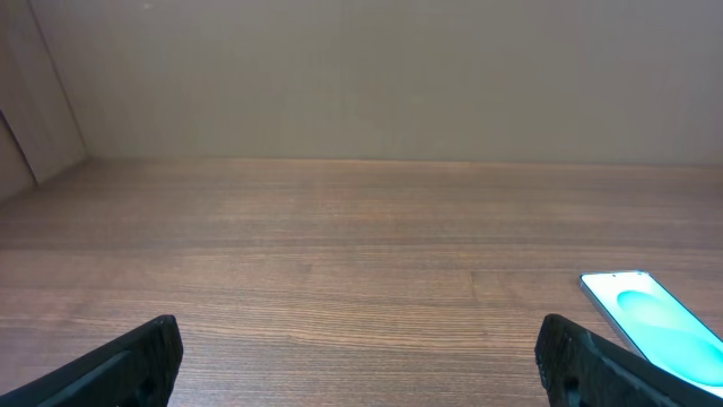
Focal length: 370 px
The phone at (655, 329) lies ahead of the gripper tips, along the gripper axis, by 6 inches.
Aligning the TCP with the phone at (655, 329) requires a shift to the right.
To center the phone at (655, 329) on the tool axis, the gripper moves 10 inches right and 6 inches down.
